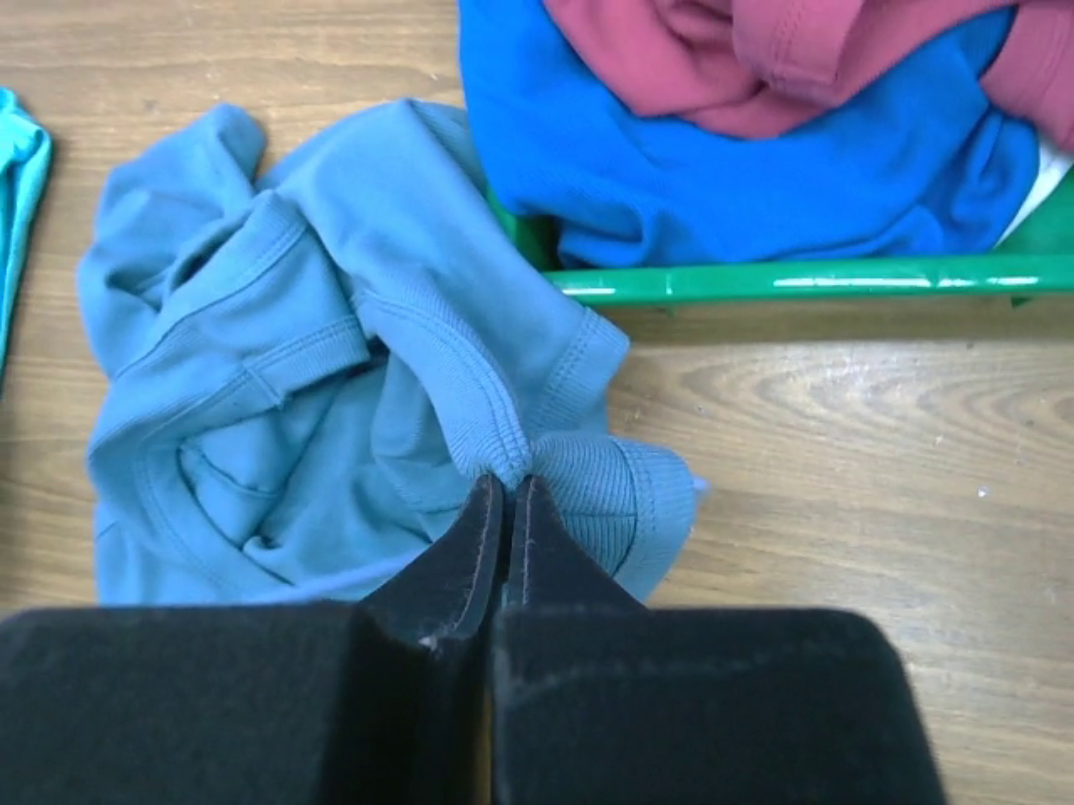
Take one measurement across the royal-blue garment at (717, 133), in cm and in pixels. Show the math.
Real size ≈ 19.6 cm
Opposite edges: (474, 133), (1034, 133)
Size in pixels = 1034 - 474 = 560 px
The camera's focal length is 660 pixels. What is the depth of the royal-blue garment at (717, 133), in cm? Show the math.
Distance from the camera = focal length · real size / size in pixels = 660 · 19.6 / 560 = 23.1 cm
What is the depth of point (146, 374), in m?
0.270
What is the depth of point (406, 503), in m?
0.280
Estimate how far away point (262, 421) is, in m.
0.286
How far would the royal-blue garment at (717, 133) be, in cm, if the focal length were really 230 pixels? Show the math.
Distance from the camera = focal length · real size / size in pixels = 230 · 19.6 / 560 = 8.1 cm
